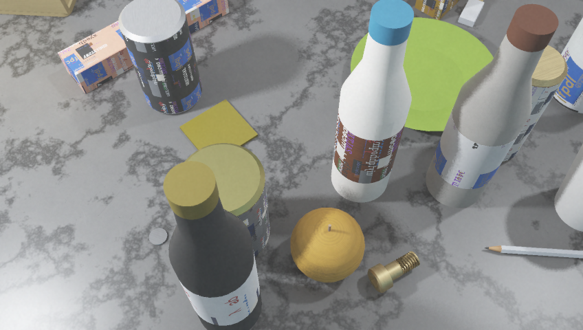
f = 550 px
Question: whats closer to the camera the bolt near (x=392, y=271) or the bottle near (x=211, y=251)
Options: the bolt | the bottle
Answer: the bottle

Question: Determine the distance from the bolt near (x=392, y=271) to the plug near (x=471, y=12).
Options: 72.6 cm | 37.2 cm | 141.8 cm | 276.8 cm
Answer: 37.2 cm

Question: What's the z-distance of the plug near (x=471, y=12) from the camera?
Options: 15.4 cm | 32.8 cm | 149.0 cm | 70.0 cm
Answer: 70.0 cm

Question: What's the camera's distance to the spot at (x=298, y=253)?
Options: 131.8 cm | 49.2 cm | 80.5 cm | 30.1 cm
Answer: 49.2 cm

Question: depth of the spot at (x=67, y=62)
Options: 91.4 cm | 62.5 cm | 133.5 cm
Answer: 62.5 cm

Question: depth of the spot at (x=545, y=54)
Options: 49.6 cm | 33.2 cm
Answer: 49.6 cm

